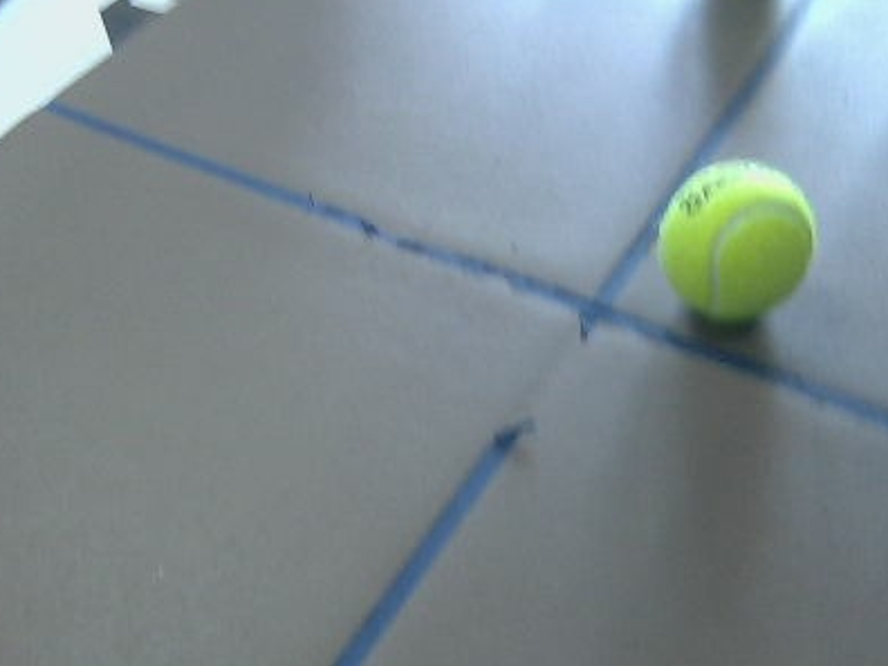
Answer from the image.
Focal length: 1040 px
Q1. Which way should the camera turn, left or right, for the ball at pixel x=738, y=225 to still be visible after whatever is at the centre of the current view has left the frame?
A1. Right.

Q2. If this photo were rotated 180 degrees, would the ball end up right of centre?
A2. No.

